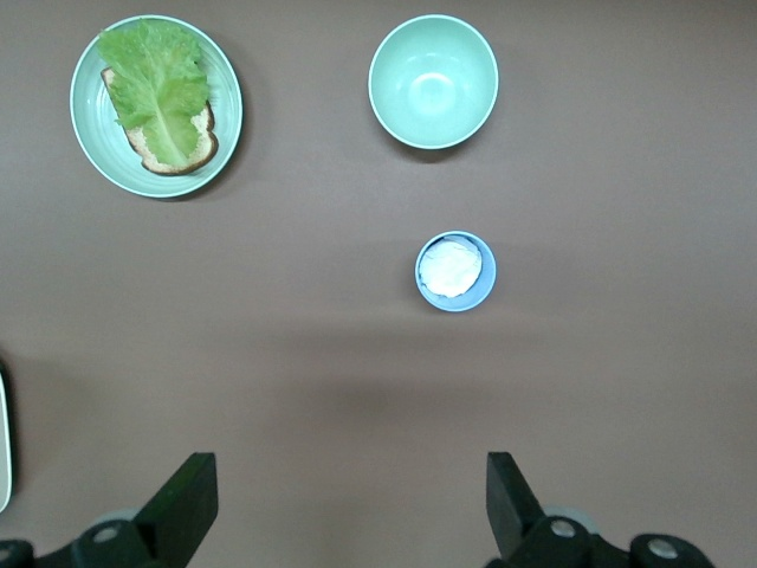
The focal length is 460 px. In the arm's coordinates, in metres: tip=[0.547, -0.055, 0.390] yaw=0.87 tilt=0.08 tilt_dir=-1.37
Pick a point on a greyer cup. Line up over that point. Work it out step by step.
Greyer cup: at (455, 271)
Going straight down, the gripper lands at: (390, 290)
Gap right in the image ≈ 0.074 m
Gap up in the image ≈ 0.027 m
Image right, in the arm's axes = (cos(yaw), sin(yaw)) = (cos(0.87), sin(0.87)) = (0.645, 0.764)
Image up, in the arm's axes = (-sin(yaw), cos(yaw)) = (-0.764, 0.645)
Move = gap right × image right + gap up × image up = 0.074 × (0.645, 0.764) + 0.027 × (-0.764, 0.645) = (0.027, 0.074) m
Target = tip + move = (0.547, -0.055) + (0.027, 0.074) = (0.574, 0.019) m
Distance to move = √(0.027² + 0.074²) = 0.079 m
Already lined up (within 0.02 m)? 0.079 ≥ 0.02, so no
